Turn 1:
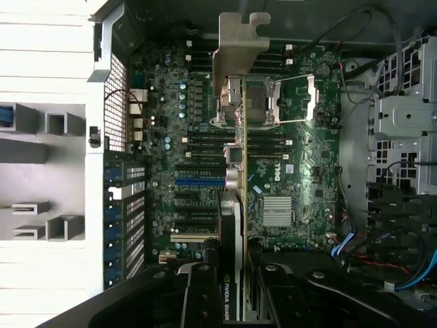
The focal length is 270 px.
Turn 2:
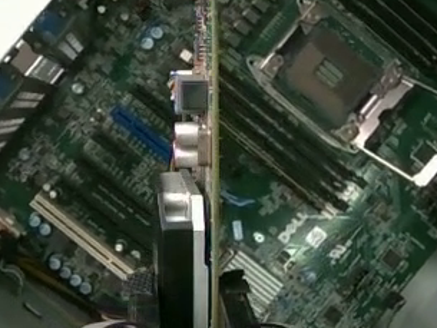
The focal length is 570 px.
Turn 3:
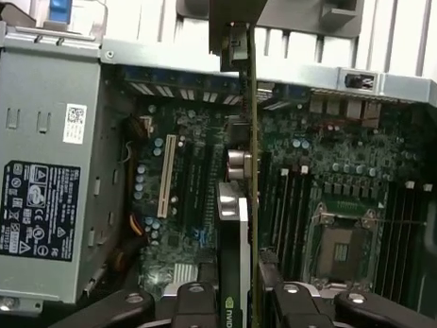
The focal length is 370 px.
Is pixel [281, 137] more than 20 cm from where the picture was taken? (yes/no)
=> Yes.
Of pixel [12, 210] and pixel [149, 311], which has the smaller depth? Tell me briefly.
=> Closer: pixel [149, 311]
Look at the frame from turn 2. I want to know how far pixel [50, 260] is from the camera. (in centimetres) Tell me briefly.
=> Its depth is about 38.7 cm.
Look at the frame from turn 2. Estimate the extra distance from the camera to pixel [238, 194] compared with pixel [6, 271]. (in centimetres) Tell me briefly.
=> It's 6.1 cm farther away.
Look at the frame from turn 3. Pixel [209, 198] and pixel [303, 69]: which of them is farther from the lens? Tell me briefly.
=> Pixel [209, 198] is deeper.
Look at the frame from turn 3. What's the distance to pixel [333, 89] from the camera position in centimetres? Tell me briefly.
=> 24.8 cm.
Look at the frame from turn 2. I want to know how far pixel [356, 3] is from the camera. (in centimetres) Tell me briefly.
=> Around 40.5 cm.
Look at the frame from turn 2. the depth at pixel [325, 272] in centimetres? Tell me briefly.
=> Depth: 42.3 cm.
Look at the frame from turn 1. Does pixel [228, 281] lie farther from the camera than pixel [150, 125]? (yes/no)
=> No.
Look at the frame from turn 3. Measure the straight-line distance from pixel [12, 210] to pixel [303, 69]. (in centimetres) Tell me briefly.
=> It's about 21.5 cm.
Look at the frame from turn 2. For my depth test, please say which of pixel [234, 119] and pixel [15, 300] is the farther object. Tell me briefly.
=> Pixel [234, 119] lies farther out.
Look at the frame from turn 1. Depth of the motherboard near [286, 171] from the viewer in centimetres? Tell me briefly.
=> About 40.1 cm from the camera.
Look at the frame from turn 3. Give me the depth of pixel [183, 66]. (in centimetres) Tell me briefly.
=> It's about 24.1 cm away.
